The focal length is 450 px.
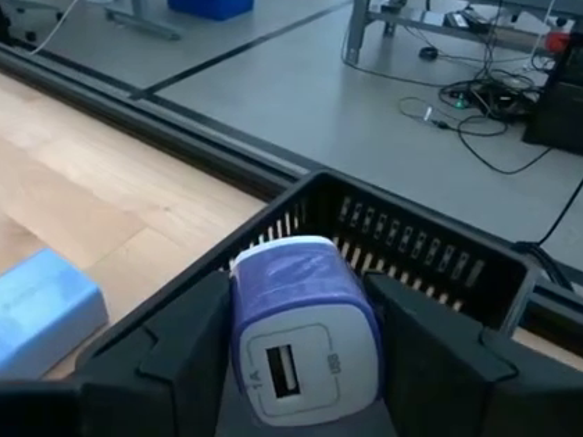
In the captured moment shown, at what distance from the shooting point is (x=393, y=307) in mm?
87

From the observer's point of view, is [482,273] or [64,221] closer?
[482,273]

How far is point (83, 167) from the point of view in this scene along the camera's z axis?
1.025 ft

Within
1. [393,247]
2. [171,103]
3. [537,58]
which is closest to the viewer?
[393,247]

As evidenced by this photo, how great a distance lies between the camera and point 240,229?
20.4 cm

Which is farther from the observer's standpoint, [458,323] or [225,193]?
[225,193]

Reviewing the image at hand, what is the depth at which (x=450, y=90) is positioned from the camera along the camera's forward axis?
2.281 meters

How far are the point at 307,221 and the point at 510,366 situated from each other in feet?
0.588

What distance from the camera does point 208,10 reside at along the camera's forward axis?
2900 mm

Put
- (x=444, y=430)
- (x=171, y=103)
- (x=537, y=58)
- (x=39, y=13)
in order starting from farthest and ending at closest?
(x=39, y=13), (x=537, y=58), (x=171, y=103), (x=444, y=430)

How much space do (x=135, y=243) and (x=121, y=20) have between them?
3050 millimetres

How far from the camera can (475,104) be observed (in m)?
2.291

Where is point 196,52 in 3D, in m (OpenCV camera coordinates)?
(-0.546, -0.952, 2.503)

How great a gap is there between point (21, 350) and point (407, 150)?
6.194 feet

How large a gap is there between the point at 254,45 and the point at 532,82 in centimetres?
150.7

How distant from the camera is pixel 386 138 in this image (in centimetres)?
198.5

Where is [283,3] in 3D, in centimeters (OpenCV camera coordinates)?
(-6.2, -158.9, 328.2)

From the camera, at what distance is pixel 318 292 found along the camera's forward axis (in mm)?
85

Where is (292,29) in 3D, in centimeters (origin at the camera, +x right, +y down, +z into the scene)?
(-0.1, -122.2, 288.7)

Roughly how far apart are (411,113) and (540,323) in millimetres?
2066

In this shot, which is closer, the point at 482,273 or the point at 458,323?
the point at 458,323

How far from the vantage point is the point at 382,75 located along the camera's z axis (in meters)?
2.433

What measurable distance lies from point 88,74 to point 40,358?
236.7 cm
